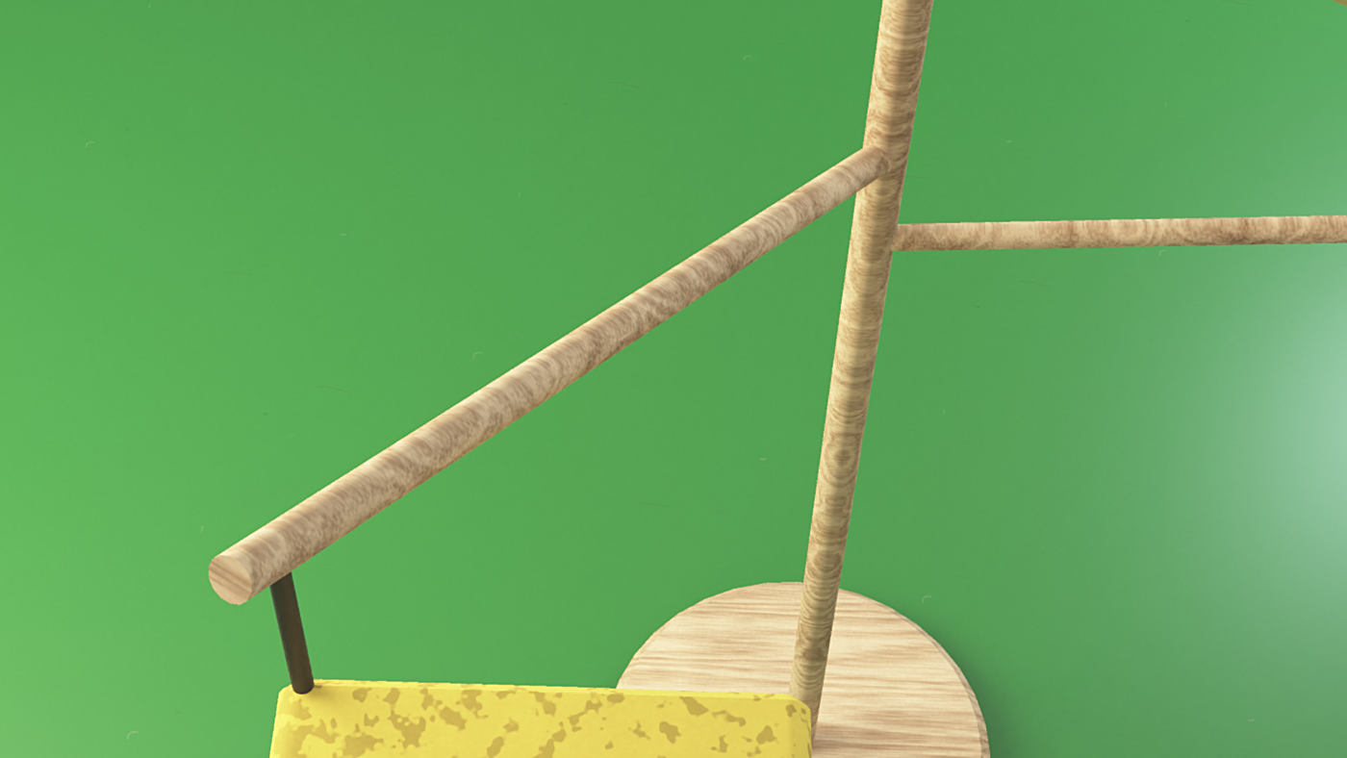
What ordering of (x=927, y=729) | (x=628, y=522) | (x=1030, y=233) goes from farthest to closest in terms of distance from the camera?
(x=628, y=522) → (x=927, y=729) → (x=1030, y=233)

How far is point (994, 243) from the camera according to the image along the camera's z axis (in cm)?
45.9

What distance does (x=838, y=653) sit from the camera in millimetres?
655

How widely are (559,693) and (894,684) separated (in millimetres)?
357

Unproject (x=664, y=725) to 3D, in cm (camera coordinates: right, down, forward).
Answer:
(-0.1, 4.8, 30.2)

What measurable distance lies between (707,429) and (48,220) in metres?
0.245

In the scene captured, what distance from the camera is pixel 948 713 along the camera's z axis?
0.644 m

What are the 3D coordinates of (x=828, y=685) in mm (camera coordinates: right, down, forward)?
(46, 90, 648)

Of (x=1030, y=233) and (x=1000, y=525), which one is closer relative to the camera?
(x=1030, y=233)

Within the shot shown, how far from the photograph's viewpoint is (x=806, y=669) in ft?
1.956

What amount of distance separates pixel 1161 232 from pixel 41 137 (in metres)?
0.475

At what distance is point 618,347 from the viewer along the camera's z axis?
0.345 meters

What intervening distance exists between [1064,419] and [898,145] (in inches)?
12.27

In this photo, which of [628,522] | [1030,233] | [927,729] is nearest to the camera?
[1030,233]

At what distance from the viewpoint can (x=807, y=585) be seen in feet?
1.856

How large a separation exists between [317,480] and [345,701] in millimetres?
408

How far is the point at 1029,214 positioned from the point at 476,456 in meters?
0.219

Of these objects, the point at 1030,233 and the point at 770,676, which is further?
the point at 770,676

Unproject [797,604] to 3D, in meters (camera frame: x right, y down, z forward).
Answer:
(0.037, 0.068, 0.665)

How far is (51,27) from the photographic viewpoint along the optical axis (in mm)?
828

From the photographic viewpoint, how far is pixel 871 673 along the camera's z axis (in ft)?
2.136

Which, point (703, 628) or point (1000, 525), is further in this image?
point (1000, 525)

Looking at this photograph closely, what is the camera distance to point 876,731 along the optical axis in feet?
2.098
